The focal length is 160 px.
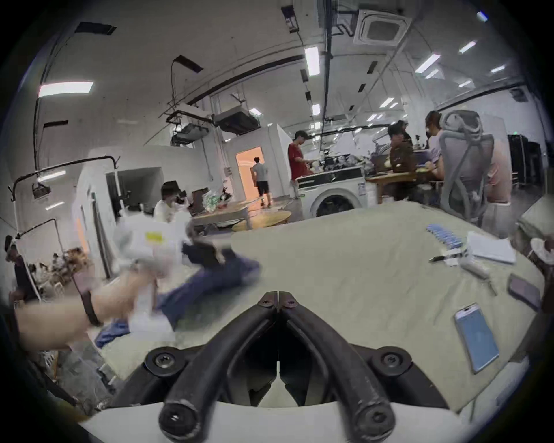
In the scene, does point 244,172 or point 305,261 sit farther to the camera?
point 244,172

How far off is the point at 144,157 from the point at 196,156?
227.5 cm

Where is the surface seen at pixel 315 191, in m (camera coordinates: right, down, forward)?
(0.323, -0.259, 1.345)

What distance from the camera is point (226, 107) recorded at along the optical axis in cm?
576.2

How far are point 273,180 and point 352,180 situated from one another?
5.26 metres

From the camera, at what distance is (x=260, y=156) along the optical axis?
20.143 ft

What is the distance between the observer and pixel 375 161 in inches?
54.33

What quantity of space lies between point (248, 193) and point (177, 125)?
3858 mm

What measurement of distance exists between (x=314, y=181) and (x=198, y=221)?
110.7cm

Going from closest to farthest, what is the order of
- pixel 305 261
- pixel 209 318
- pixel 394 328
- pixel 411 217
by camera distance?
pixel 394 328
pixel 209 318
pixel 305 261
pixel 411 217

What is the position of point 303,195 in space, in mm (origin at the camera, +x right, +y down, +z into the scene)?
(231, -221, 1382)

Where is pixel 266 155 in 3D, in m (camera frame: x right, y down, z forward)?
(-0.422, -2.603, 6.052)

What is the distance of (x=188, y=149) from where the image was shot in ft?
17.33

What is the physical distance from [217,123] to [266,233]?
525.7cm

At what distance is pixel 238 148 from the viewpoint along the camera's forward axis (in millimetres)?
6183

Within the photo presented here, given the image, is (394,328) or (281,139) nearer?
(394,328)

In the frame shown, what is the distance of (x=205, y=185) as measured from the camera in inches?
229.44

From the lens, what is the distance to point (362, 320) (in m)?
0.26

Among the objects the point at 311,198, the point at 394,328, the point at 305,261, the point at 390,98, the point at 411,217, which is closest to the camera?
the point at 394,328

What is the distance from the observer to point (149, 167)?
3.74 metres

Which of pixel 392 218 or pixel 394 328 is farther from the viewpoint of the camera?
pixel 392 218

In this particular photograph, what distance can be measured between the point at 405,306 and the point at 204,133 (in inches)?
270.77

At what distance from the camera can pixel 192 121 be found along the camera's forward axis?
184.83 inches
